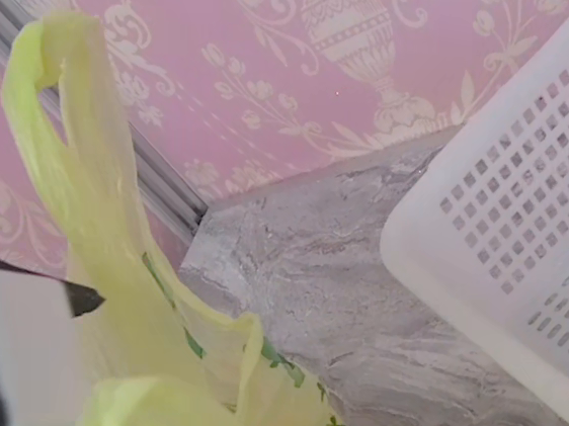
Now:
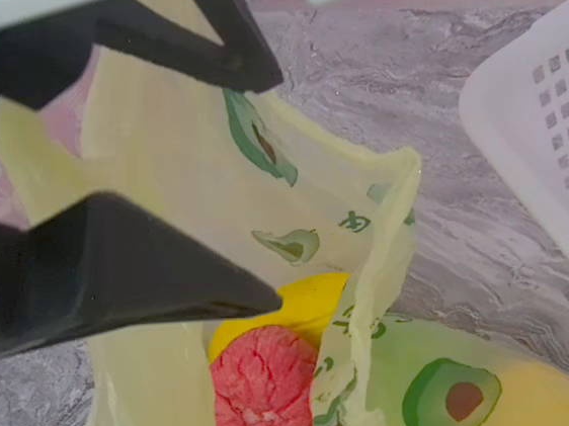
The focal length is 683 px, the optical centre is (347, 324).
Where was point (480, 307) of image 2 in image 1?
[456, 424]
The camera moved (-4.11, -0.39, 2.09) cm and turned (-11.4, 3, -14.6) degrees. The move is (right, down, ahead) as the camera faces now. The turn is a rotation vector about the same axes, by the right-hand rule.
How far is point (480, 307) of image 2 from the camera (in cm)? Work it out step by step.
Match in image 1: (456, 424)
Lens distortion: small, but non-square pixels can throw off triangulation
Estimated depth ≈ 42.2 cm
